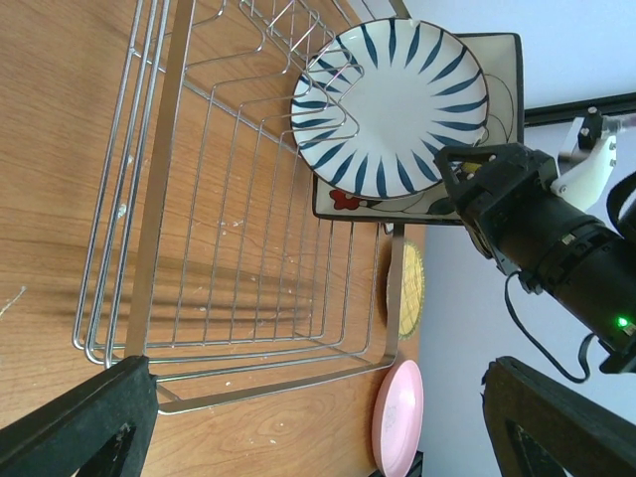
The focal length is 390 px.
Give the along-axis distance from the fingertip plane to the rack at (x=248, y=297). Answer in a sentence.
It's 25.6 centimeters.
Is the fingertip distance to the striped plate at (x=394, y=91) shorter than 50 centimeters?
Yes
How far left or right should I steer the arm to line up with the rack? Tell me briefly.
Maybe 7.0 centimeters to the left.
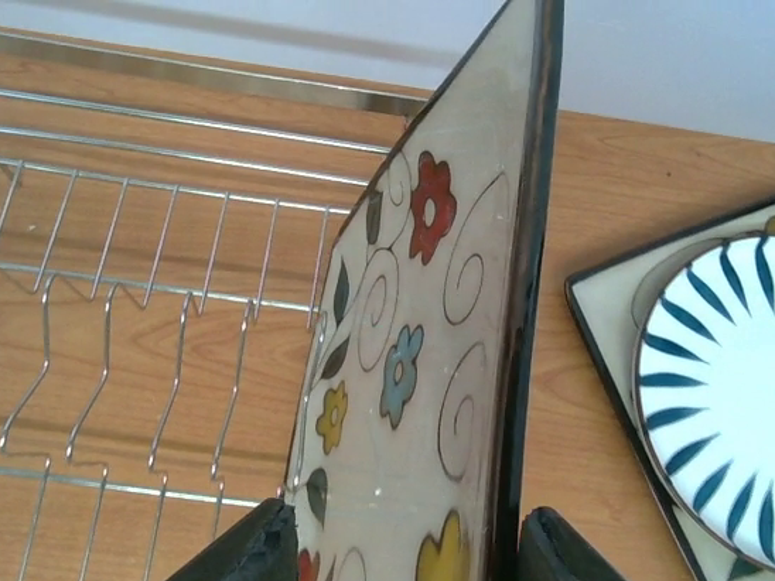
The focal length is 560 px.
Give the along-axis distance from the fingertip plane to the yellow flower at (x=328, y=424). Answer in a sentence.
It's 13.0 centimeters.
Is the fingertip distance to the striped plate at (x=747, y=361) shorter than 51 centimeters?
Yes
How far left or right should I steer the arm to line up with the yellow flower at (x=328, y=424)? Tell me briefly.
Maybe 3.7 centimeters to the left.
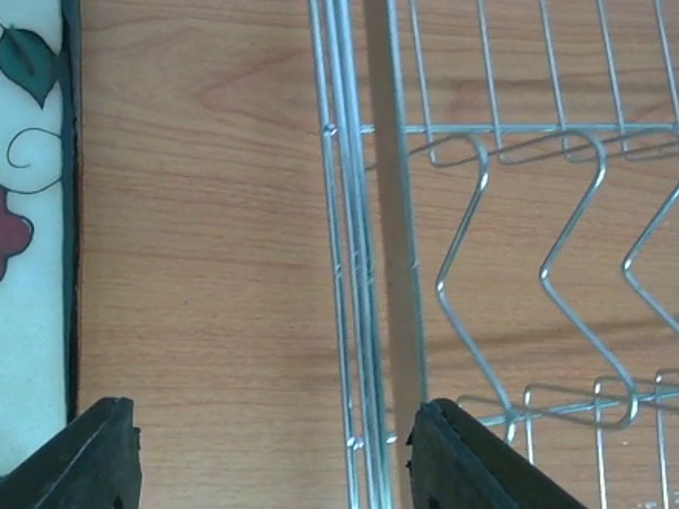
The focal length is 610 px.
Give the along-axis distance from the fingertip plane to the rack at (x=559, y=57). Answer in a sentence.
It's 21.0 centimeters.
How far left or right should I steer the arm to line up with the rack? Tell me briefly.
Maybe 13.0 centimeters to the right.
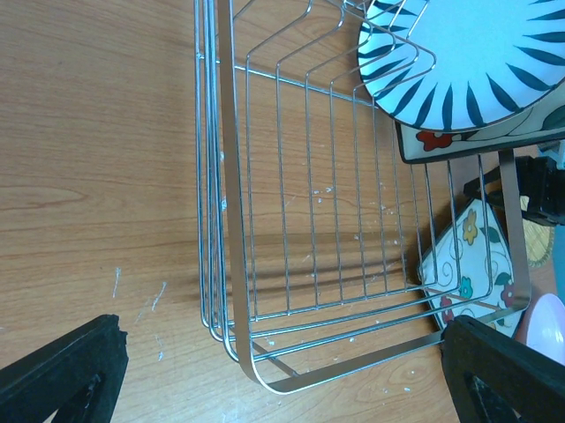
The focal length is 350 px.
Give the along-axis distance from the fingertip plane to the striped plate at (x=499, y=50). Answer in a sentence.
It's 26.9 centimeters.
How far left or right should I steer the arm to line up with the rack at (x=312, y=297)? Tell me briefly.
Maybe 2.7 centimeters to the right.
